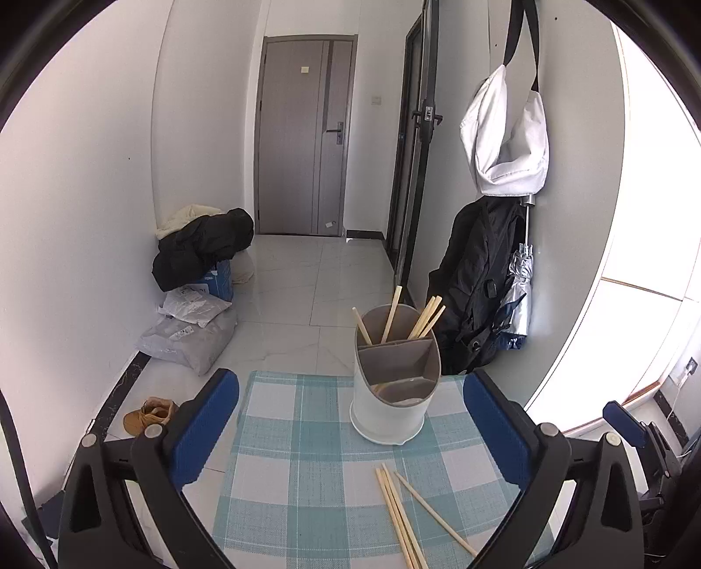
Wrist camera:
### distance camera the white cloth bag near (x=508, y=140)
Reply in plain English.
Depth: 446 mm.

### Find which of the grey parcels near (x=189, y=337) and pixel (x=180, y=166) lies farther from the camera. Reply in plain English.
Pixel (x=180, y=166) is further.

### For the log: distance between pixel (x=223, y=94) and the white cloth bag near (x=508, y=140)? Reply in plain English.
Around 1870 mm.

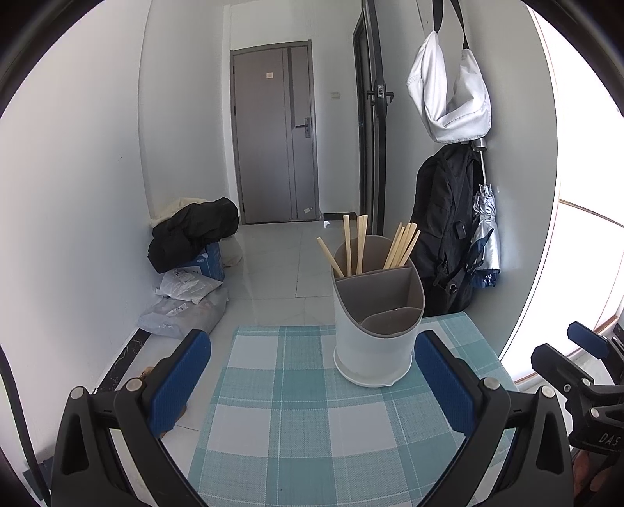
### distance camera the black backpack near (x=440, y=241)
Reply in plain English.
Depth: 475 mm.

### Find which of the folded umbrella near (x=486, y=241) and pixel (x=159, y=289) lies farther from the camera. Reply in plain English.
Pixel (x=159, y=289) is further.

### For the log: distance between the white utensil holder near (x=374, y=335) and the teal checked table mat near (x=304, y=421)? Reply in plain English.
Around 137 mm.

